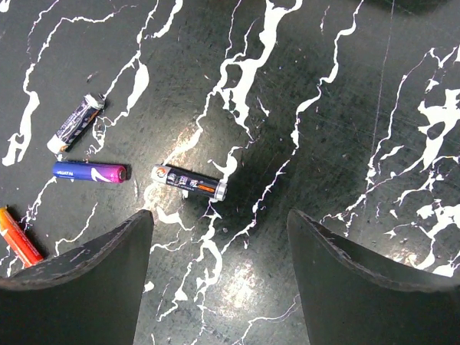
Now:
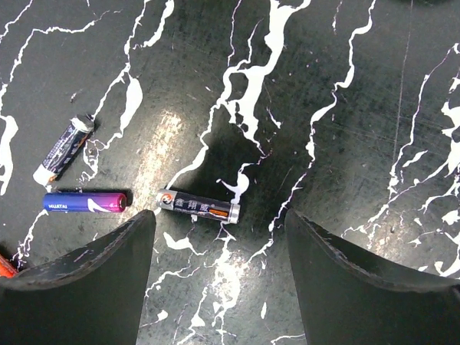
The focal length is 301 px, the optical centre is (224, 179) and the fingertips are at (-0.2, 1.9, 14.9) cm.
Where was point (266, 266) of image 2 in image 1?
[248, 246]
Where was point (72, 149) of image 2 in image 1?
[83, 123]
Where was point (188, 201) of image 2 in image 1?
[180, 176]
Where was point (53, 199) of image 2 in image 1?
[62, 167]
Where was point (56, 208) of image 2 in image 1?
[63, 174]
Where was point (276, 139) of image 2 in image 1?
[264, 126]
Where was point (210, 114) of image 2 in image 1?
[206, 100]
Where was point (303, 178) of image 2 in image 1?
[287, 164]
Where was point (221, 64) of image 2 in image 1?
[219, 55]
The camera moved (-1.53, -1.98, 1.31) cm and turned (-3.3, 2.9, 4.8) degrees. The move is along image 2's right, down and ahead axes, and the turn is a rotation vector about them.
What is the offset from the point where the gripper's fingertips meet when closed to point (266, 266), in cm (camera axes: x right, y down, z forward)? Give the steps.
Match in image 1: (248, 246)
Lens distortion: small
Without the rotation = (248, 246) rotated by (3.3, -2.9, -4.8) degrees = (237, 226)
Parallax in y = 226 - 266 = -40 px
Pixels from centre = 226 - 179 = 47 px
Depth = (focal length * move down - pixels from centre * move ahead) / parallax = (301 * (-1.98) - 47 * 1.31) / (-40) = (-595.98 - 61.57) / (-40) = -657.55 / (-40) = 16.4 cm
Right of the camera = (x - centre x) * depth / focal length = (266 - 224) * 16.4 / 301 = 2.3 cm
Down from the camera = (y - centre y) * depth / focal length = (266 - 179) * 16.4 / 301 = 4.7 cm
From the fingertips = (right, down, depth) - fingertips = (2.3, 4.7, 16.4) - (-0.2, 1.9, 14.9) = (2.5, 2.8, 1.5) cm
Between the fingers? no
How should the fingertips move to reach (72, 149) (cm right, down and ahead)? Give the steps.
Match in image 1: (83, 123)
Lens distortion: small
Without the rotation = (83, 123) rotated by (3.3, -2.9, -4.8) degrees = (57, 116)
Parallax in y = 116 - 149 = -33 px
Pixels from centre = 116 - 179 = -63 px
Depth = (focal length * move down - pixels from centre * move ahead) / parallax = (301 * (-1.98) - (-63) * 1.31) / (-33) = (-595.98 - (-82.53)) / (-33) = -513.45 / (-33) = 15.6 cm
Right of the camera = (x - centre x) * depth / focal length = (72 - 224) * 15.6 / 301 = -7.9 cm
Down from the camera = (y - centre y) * depth / focal length = (149 - 179) * 15.6 / 301 = -1.6 cm
From the fingertips = (right, down, depth) - fingertips = (-7.9, -1.6, 15.6) - (-0.2, 1.9, 14.9) = (-7.7, -3.5, 0.7) cm
Between the fingers? no
